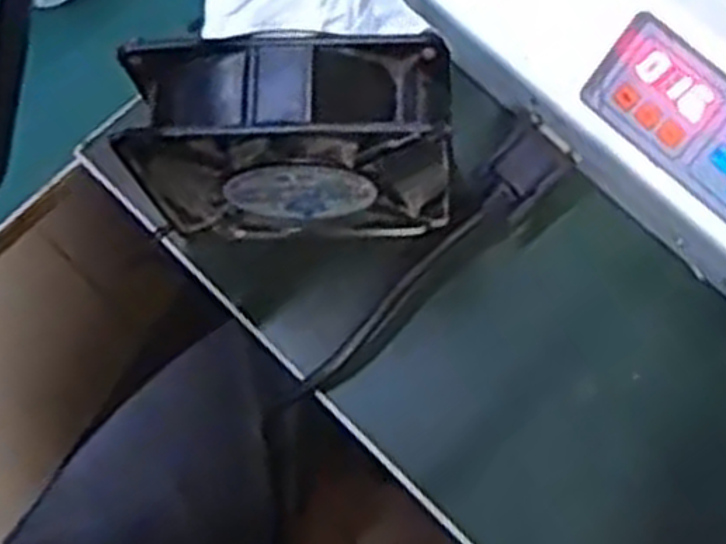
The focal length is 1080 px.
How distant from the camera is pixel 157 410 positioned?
68.4 centimetres

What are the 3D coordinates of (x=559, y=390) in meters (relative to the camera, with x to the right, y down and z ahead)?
(0.087, 0.051, 0.472)

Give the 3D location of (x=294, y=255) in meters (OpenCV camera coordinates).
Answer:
(-0.029, -0.009, 0.496)

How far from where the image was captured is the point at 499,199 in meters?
0.466

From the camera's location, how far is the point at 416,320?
1.567ft

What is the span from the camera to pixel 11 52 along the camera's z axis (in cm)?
32.8

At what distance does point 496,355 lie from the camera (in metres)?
0.478

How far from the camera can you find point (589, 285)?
1.577ft

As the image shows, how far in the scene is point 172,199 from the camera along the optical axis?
17.87 inches

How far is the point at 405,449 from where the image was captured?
1.522 feet

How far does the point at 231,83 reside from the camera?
39.6 centimetres
